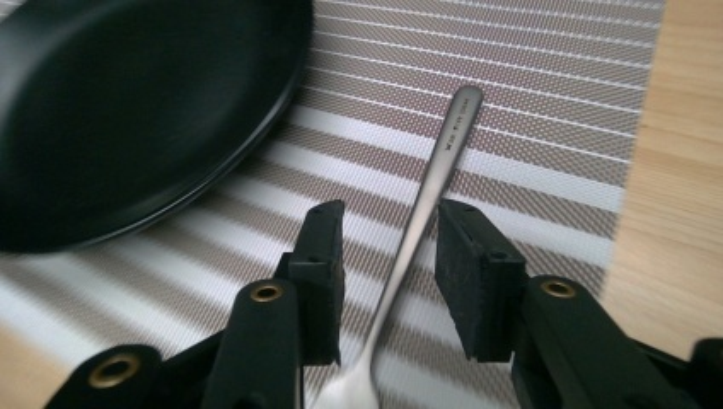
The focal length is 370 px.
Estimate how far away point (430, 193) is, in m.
0.153
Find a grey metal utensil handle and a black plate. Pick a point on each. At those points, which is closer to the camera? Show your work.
Grey metal utensil handle: at (462, 109), depth ≈ 16.7 cm
Black plate: at (149, 82), depth ≈ 20.8 cm
Comparison: 16.7 < 20.8
Answer: grey metal utensil handle
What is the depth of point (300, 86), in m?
0.196
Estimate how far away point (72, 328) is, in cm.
16.0
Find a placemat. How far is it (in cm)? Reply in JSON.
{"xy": [556, 55], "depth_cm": 17.5}
